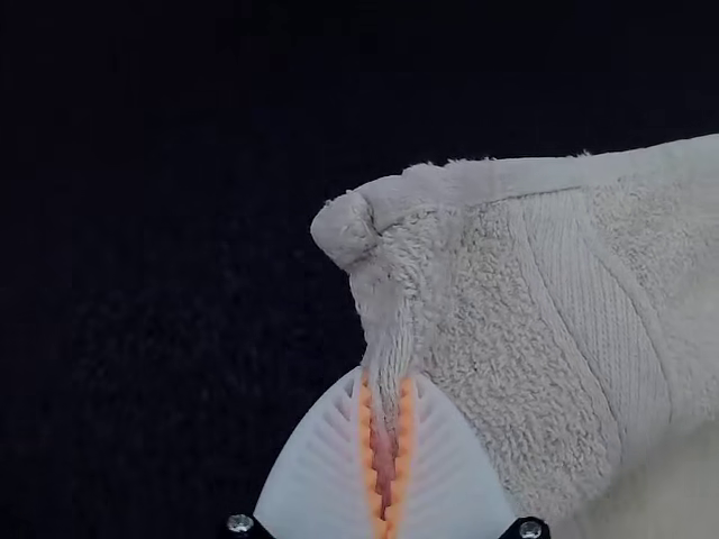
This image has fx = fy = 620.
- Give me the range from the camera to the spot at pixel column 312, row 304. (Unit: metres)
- Roughly 0.216 metres.
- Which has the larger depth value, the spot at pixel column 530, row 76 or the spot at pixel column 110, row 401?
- The spot at pixel column 530, row 76 is more distant.
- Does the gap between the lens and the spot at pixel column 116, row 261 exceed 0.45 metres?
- no
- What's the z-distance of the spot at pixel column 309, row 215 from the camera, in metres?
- It's about 0.231 metres away.
